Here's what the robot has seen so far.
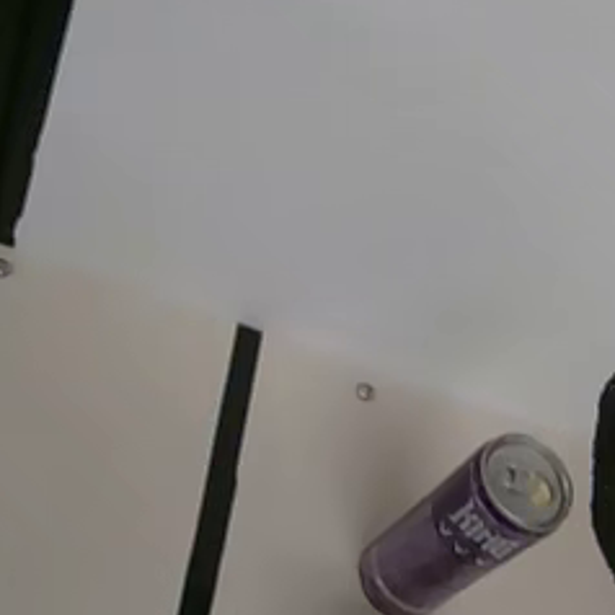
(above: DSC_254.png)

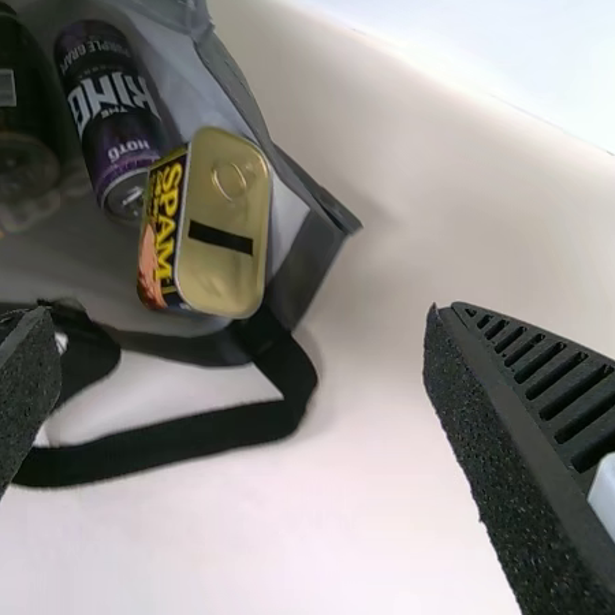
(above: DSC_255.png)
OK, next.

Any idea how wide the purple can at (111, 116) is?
2.0 inches
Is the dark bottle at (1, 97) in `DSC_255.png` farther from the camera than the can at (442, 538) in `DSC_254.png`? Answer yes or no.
No
